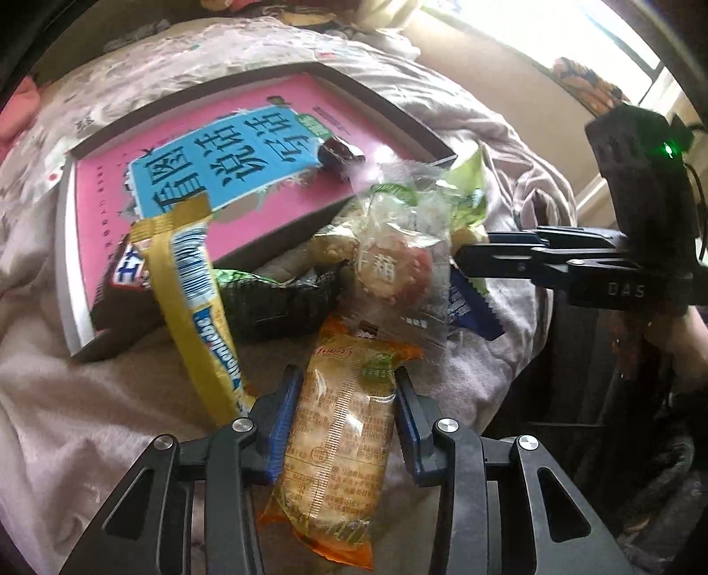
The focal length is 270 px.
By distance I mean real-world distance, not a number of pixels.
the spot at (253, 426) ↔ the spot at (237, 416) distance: 3.2 cm
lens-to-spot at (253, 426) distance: 7.6 cm
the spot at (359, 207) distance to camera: 13.4 cm
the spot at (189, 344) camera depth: 9.0 cm
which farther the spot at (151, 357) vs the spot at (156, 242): the spot at (151, 357)
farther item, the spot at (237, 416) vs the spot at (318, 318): the spot at (318, 318)
